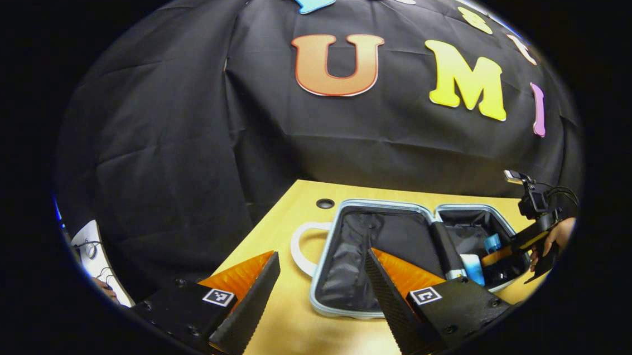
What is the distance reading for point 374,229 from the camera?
0.31 m

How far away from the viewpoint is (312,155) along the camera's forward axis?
1.850 ft

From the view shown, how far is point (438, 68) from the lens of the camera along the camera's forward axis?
1.120ft

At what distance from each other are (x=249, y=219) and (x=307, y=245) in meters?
0.45

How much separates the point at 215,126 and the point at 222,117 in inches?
1.75

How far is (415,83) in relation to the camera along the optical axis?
0.39 metres

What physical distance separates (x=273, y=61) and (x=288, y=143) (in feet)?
1.11

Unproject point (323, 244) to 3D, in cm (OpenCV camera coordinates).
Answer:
(1.2, 14.5, 31.2)

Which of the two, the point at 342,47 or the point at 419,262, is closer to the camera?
the point at 419,262

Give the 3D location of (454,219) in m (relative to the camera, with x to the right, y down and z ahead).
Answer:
(0.342, 0.119, 0.329)

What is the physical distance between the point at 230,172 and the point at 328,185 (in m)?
0.36

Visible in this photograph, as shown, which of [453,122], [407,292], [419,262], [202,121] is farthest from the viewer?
[202,121]

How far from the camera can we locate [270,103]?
1.712 ft

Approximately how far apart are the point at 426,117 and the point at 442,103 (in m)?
0.08

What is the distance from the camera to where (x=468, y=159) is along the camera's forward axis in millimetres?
421

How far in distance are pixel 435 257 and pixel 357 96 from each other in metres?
0.50

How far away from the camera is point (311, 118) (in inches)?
20.40

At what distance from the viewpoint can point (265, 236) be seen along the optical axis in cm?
33.2

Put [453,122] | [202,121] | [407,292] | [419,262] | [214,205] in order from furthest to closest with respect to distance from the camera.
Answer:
[214,205], [202,121], [453,122], [419,262], [407,292]

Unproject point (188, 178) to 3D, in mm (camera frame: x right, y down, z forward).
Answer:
(-437, 4, 489)

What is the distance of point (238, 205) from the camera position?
62.8 cm

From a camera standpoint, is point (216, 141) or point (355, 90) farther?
point (216, 141)
